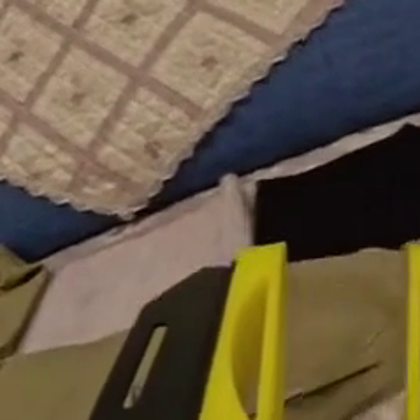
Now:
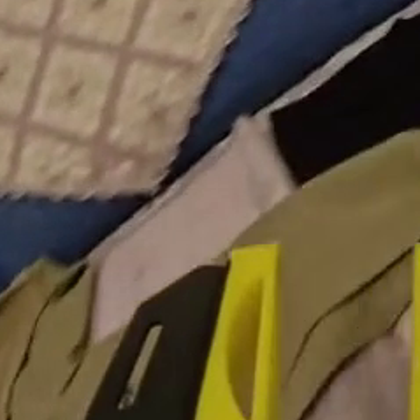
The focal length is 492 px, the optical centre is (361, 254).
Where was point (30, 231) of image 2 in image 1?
[0, 214]
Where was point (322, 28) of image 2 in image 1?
[333, 111]
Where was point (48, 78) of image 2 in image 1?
[58, 75]
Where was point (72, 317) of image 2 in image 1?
[9, 316]
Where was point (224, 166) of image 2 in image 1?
[200, 217]
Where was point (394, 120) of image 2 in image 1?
[369, 233]
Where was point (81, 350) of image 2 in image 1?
[6, 354]
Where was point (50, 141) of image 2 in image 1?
[42, 137]
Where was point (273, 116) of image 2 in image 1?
[260, 184]
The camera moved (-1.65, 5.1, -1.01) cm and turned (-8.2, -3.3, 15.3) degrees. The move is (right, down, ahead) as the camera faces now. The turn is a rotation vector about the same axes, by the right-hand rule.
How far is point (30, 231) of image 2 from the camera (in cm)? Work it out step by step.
In image 1: (0, 214)
Lens distortion: too large to triangulate
Depth by eye ≈ 98.0 cm
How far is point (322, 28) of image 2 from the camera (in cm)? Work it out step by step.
In image 1: (333, 111)
Lens distortion: too large to triangulate
Depth by eye ≈ 95.4 cm
